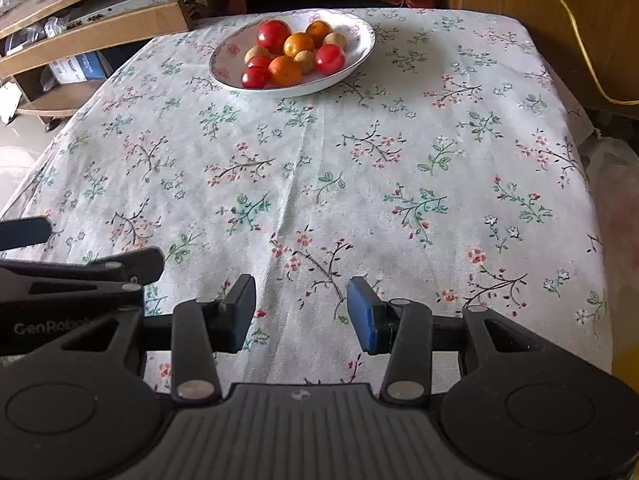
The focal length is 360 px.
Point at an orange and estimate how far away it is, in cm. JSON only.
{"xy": [285, 70], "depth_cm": 33.4}
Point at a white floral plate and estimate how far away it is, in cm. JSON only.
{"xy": [226, 64], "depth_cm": 38.5}
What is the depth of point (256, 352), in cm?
20.9
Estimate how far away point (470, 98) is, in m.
0.307
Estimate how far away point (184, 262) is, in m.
0.256
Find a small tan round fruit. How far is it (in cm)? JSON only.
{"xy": [333, 38], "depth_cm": 36.5}
